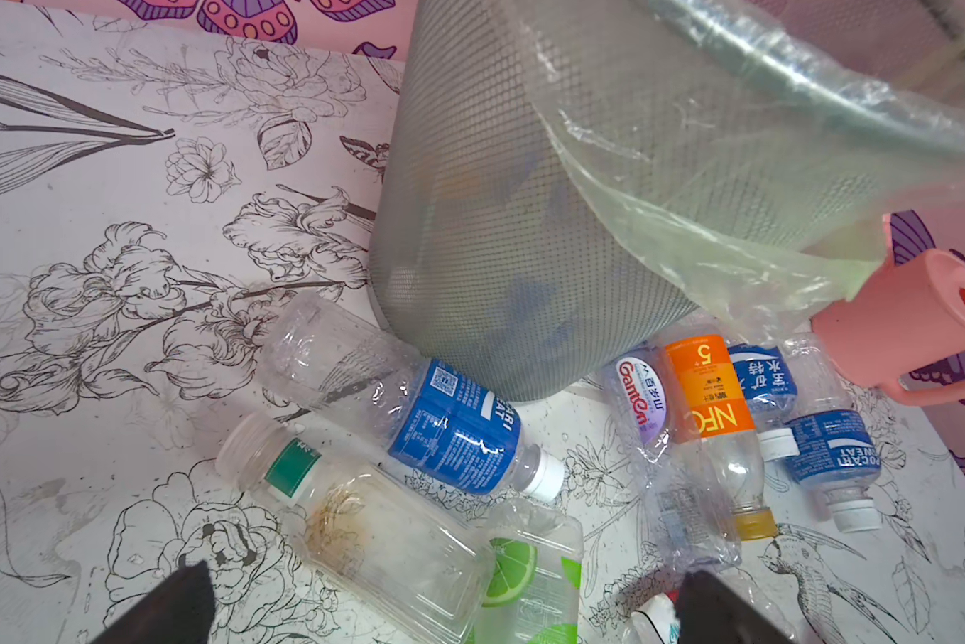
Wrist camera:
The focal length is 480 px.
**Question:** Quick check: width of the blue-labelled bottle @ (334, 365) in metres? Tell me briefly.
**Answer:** Looks like 0.063 m.

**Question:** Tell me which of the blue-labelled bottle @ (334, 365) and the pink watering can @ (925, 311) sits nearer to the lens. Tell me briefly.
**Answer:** Looks like the blue-labelled bottle.

